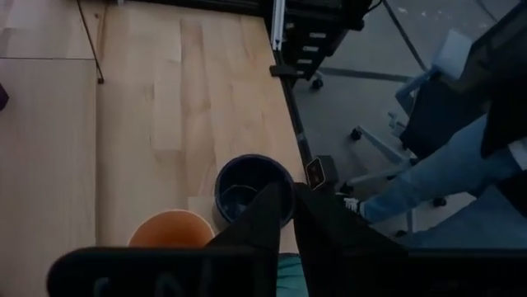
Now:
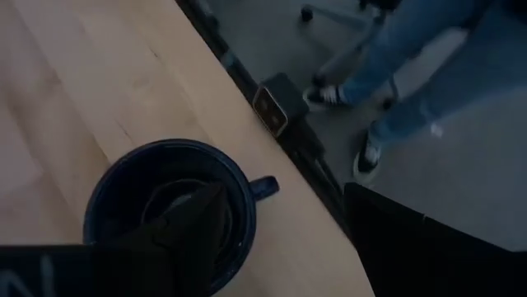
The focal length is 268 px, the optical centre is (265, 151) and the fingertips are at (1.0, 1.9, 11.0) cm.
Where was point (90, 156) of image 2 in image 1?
[207, 155]
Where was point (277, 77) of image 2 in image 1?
[328, 158]
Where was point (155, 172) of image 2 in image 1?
[245, 174]
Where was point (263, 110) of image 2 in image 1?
[311, 171]
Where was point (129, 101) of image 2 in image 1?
[239, 133]
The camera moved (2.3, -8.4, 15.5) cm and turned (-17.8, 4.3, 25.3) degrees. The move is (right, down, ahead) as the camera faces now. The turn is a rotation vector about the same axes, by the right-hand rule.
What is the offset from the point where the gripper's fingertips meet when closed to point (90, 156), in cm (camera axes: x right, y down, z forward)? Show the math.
In image 1: (207, 155)
Lens distortion: small
Corrected for the turn = (207, 155) rotated by (17.8, -4.3, -25.3) degrees = (173, 102)
Parallax in x = 173 - 90 = 83 px
Pixels from centre = 173 - 265 = -92 px
Depth = (focal length · move right - pixels from centre · move ahead) / parallax = (268 · 2.3 - (-92) · 15.5) / 83 = (616.4 - (-1426)) / 83 = 2042.4 / 83 = 24.6 cm
Right of the camera ≈ -16.2 cm
Down from the camera ≈ 0.5 cm
From the fingertips = (right, down, depth) - fingertips = (-16.2, 0.5, 24.6) - (1.0, 1.9, 11.0) = (-17.2, -1.4, 13.6) cm
Between the fingers? no
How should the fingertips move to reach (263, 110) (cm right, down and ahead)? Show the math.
In image 1: (311, 171)
Lens distortion: small
Corrected for the turn = (311, 171) rotated by (17.8, -4.3, -25.3) degrees = (278, 71)
Parallax in y = 71 - 110 = -39 px
Pixels from centre = 71 - 151 = -80 px
Depth = (focal length · move down - pixels from centre · move ahead) / parallax = (268 · (-8.4) - (-80) · 15.5) / (-39) = (-2251.2 - (-1240)) / (-39) = -1011.2 / (-39) = 25.9 cm
Right of the camera = (x - centre x) · depth / focal length = (263 - 265) · 25.9 / 268 = -0.2 cm
Down from the camera = (y - centre y) · depth / focal length = (110 - 151) · 25.9 / 268 = -4.0 cm
From the fingertips = (right, down, depth) - fingertips = (-0.2, -4.0, 25.9) - (1.0, 1.9, 11.0) = (-1.2, -5.9, 14.9) cm
Between the fingers? no
